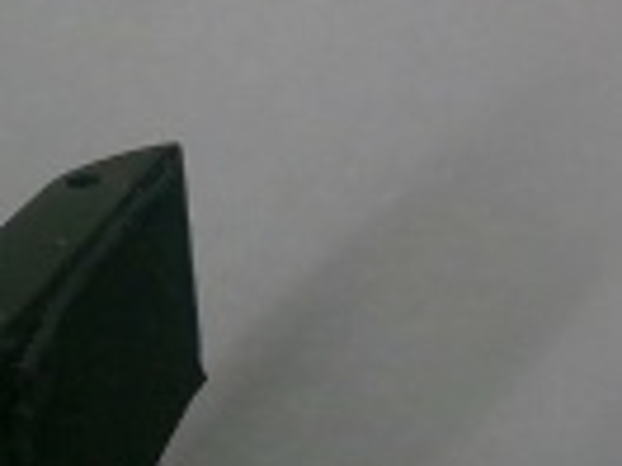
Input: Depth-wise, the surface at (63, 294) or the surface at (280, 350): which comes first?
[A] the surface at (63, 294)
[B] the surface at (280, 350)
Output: [A]
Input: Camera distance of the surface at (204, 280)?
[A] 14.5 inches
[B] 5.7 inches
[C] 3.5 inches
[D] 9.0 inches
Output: [B]
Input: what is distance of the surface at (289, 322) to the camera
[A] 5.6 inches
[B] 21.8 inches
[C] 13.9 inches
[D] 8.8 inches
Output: [A]
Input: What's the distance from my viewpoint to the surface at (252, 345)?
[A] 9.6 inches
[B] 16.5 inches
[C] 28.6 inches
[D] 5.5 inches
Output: [D]
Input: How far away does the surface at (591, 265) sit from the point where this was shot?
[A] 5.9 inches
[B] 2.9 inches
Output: [A]
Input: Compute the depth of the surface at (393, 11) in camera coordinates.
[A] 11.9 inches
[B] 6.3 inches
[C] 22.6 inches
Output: [B]
